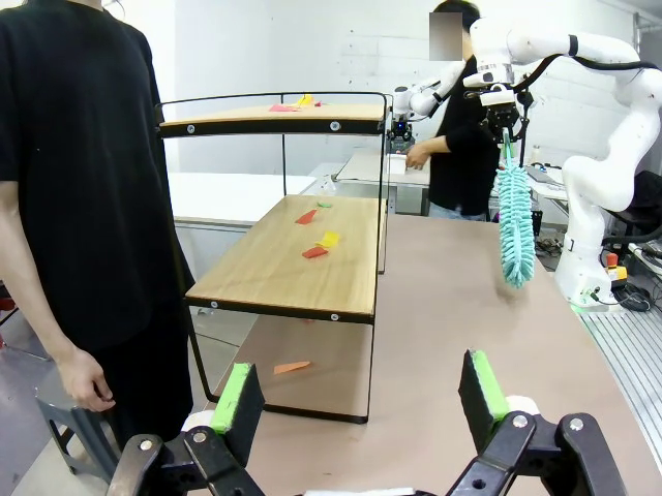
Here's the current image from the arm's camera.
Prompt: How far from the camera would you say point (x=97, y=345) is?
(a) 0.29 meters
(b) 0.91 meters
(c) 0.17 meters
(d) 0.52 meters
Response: (d) 0.52 meters

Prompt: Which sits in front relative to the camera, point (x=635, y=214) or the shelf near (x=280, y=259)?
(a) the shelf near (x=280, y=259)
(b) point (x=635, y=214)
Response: (a) the shelf near (x=280, y=259)

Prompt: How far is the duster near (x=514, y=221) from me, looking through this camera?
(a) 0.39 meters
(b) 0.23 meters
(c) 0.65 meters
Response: (c) 0.65 meters

